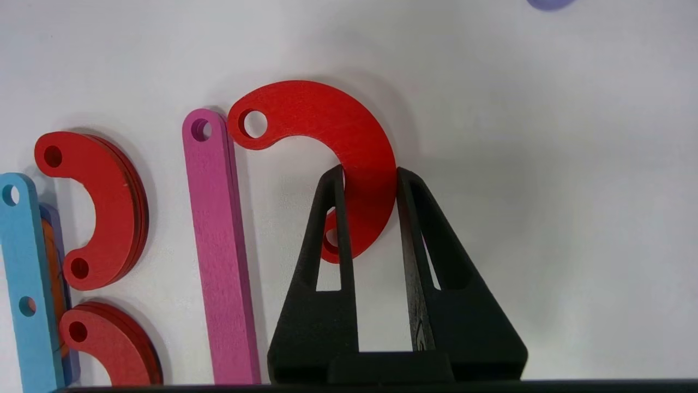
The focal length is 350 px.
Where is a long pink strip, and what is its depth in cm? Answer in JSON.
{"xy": [218, 245], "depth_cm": 14.2}
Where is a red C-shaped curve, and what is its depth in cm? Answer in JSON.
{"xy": [338, 117], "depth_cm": 12.0}
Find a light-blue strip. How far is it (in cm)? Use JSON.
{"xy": [24, 284], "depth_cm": 15.7}
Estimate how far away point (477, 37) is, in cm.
12.2
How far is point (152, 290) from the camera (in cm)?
15.6
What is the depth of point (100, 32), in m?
0.156
